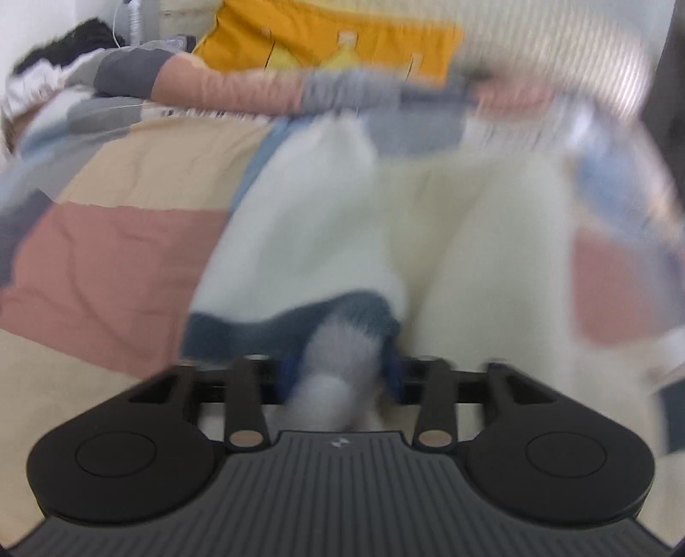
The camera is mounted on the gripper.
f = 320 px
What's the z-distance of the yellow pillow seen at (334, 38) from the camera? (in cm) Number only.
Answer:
60.8
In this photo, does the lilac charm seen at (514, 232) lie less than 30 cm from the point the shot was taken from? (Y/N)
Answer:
not in this picture
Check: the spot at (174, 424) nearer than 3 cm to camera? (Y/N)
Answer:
N
